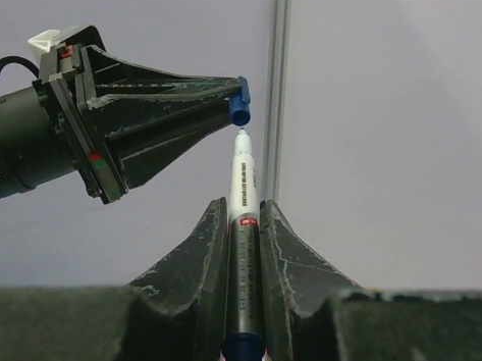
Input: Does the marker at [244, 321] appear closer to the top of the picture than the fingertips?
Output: no
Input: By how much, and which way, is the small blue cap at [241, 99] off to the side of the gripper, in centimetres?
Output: left 0.3 centimeters
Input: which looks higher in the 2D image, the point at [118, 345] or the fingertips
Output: the fingertips
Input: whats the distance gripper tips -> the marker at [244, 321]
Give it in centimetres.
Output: around 5.2 centimeters
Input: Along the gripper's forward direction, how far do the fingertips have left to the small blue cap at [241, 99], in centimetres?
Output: around 9.5 centimeters
